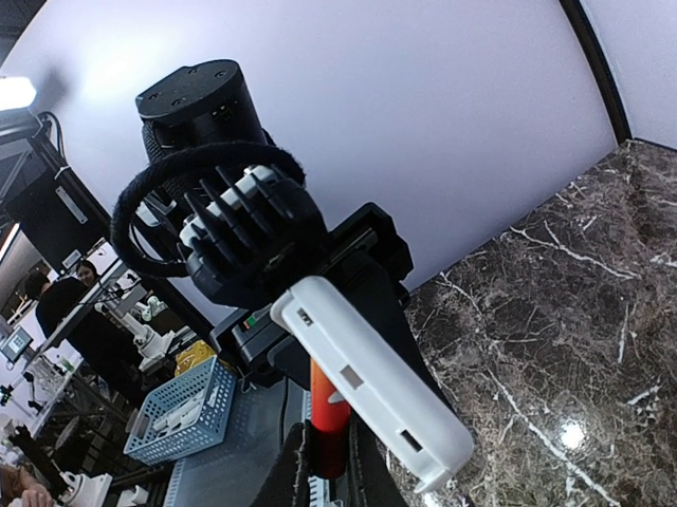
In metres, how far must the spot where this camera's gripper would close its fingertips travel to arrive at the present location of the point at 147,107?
0.165

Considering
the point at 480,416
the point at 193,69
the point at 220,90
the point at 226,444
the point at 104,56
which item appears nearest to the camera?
the point at 220,90

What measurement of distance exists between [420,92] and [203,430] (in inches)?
29.25

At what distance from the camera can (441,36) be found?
53.0 centimetres

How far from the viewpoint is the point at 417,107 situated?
1.905 ft

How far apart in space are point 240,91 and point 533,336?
450 millimetres

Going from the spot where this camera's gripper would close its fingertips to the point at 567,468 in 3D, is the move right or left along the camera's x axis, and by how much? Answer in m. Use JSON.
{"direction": "right", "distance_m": 0.238}

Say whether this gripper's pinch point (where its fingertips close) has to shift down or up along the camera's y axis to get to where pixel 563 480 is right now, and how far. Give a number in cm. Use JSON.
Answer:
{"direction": "down", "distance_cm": 17.1}

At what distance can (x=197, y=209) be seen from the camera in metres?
0.084

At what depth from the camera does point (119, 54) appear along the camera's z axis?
0.512m

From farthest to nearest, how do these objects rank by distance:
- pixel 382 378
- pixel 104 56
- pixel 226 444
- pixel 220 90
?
pixel 226 444, pixel 104 56, pixel 220 90, pixel 382 378

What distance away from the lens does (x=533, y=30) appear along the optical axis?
518mm

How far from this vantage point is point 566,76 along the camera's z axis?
1.813 feet

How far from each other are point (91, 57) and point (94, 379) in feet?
11.054

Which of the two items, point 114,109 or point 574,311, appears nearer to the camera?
point 574,311

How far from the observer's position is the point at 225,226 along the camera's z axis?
0.083 meters

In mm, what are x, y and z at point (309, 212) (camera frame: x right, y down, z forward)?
(-4, -10, 84)

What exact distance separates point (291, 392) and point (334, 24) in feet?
2.170

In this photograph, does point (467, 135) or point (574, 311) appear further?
point (467, 135)

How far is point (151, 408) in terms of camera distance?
0.818 m

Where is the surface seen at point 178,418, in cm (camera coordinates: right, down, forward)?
(-35.7, 39.1, 75.1)

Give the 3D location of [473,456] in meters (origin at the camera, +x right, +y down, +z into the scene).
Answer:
(0.165, 0.231, 0.346)

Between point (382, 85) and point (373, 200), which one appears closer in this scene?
point (382, 85)

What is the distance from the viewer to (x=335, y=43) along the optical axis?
0.534 meters

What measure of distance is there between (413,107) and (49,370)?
3.517 metres

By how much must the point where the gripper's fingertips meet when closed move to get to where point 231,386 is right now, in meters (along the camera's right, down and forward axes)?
(-0.223, 0.250, 0.680)

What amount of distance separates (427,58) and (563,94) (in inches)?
11.67
